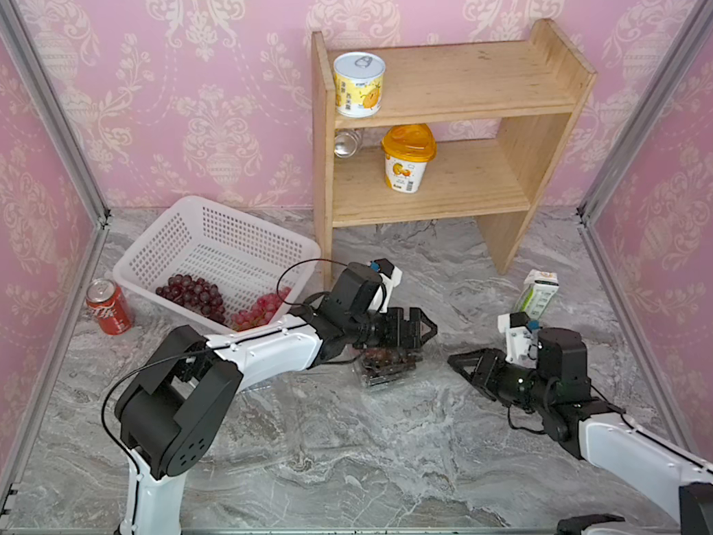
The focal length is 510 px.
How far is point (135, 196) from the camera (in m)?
1.24
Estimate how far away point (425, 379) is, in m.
0.96
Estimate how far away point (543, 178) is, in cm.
89.4
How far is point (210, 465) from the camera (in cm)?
85.6
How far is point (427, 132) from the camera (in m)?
0.91
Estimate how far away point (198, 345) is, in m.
0.55
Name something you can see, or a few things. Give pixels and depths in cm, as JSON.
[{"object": "wooden two-tier shelf", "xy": [469, 133], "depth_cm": 109.5}, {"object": "small glass jar on shelf", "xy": [347, 141], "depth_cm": 96.4}, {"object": "yellow white can on shelf", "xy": [358, 88], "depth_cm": 72.2}, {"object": "orange lid white cup", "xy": [407, 149], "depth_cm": 89.5}]
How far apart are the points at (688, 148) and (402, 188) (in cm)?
53.7
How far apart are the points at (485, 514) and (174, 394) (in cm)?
56.3
